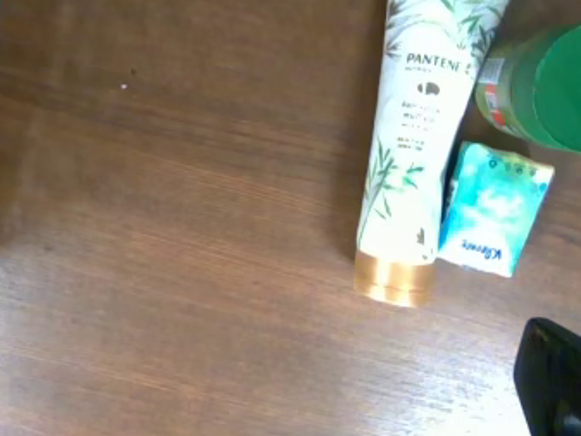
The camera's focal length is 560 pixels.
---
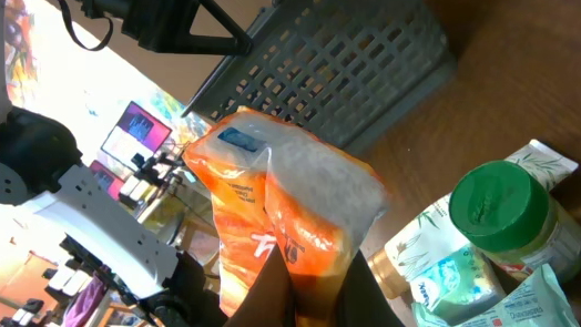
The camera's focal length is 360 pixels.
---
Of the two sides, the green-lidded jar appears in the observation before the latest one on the right.
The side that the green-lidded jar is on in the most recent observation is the right.
